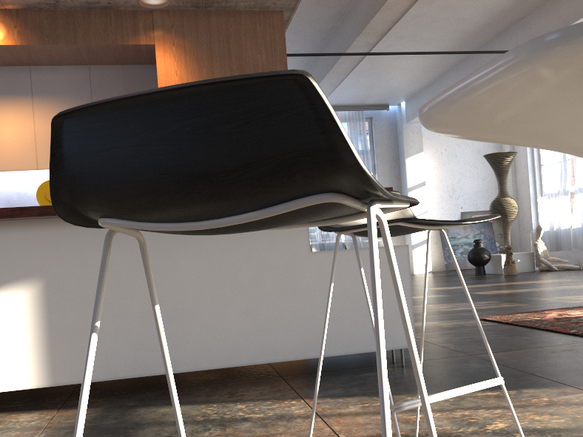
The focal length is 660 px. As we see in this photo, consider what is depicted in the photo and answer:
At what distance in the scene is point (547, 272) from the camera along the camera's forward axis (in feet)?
37.9

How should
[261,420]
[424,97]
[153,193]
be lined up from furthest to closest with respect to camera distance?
[424,97] → [261,420] → [153,193]

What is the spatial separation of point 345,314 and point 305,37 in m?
7.56

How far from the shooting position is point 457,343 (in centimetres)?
417

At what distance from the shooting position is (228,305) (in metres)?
3.30

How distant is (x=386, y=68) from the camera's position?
1224 centimetres

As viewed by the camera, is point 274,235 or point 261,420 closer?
point 261,420

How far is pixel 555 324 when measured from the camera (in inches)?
180

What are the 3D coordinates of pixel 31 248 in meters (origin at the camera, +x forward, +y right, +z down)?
(3.15, -1.24, 0.14)

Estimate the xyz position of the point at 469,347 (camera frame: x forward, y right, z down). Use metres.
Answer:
(3.96, 1.09, 0.79)

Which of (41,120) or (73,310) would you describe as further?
(41,120)

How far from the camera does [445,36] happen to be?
10607 mm

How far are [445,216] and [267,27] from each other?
10919 millimetres

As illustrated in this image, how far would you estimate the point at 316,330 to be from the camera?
3.37 metres

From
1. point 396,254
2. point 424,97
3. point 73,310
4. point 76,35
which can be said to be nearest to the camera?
point 73,310

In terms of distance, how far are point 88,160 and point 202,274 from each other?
2586mm

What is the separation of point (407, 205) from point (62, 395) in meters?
3.03

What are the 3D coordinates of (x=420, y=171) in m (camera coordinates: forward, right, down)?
(15.24, 3.00, -1.08)

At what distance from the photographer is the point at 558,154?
13912 millimetres

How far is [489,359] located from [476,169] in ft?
42.7

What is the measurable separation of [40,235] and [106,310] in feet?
1.54

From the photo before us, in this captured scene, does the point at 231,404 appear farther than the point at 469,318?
No

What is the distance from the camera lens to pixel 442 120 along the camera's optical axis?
1346 mm
